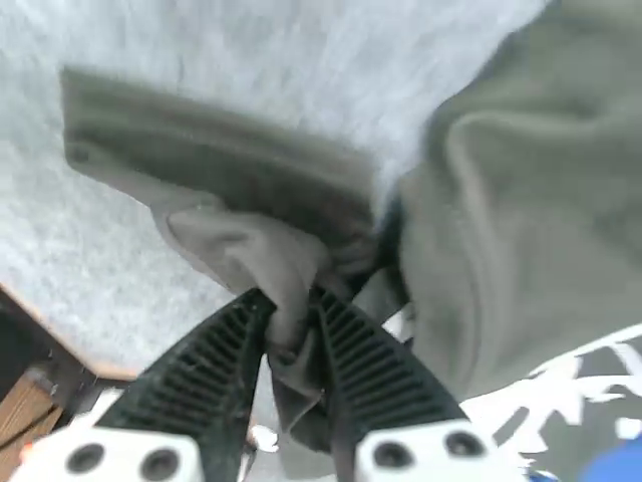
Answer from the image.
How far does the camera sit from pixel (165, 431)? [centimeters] Approx. 8.1 cm.
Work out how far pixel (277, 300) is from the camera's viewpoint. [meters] Approx. 0.126 m.
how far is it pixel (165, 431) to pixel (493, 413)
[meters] Approx. 0.196 m.
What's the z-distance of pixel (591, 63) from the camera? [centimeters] Approx. 14.2 cm.
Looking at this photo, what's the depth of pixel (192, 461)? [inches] Approx. 2.8 in.
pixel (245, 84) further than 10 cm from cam Yes.
